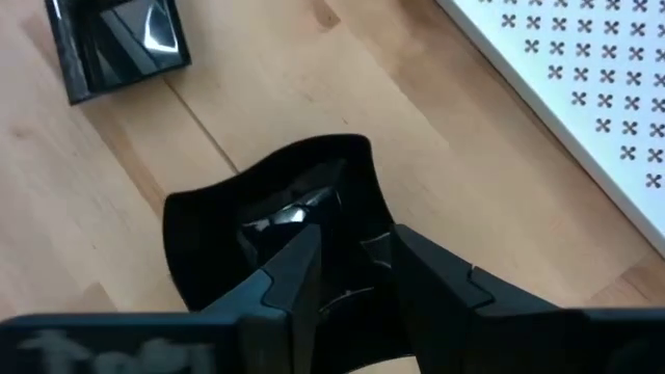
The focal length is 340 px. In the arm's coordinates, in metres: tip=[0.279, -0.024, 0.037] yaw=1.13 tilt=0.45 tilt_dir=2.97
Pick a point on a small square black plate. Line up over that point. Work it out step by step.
Small square black plate: pixel (121, 45)
Where the gripper would land: (367, 232)
Gap right in the picture ≈ -0.115 m
Gap up in the picture ≈ 0.087 m
Picture right, in the arm's axes = (cos(yaw), sin(yaw)) = (cos(1.13), sin(1.13)) = (0.427, 0.904)
Picture up, in the arm's axes = (-sin(yaw), cos(yaw)) = (-0.904, 0.427)
Move = gap right × picture right + gap up × picture up = -0.115 × (0.427, 0.904) + 0.087 × (-0.904, 0.427) = (-0.128, -0.067) m
Goal = tip + move = (0.279, -0.024) + (-0.128, -0.067) = (0.151, -0.091) m
Length of the move = √((-0.128)² + (-0.067)²) = 0.144 m
Already lined up (within 0.02 m)? 0.144 ≥ 0.02, so no
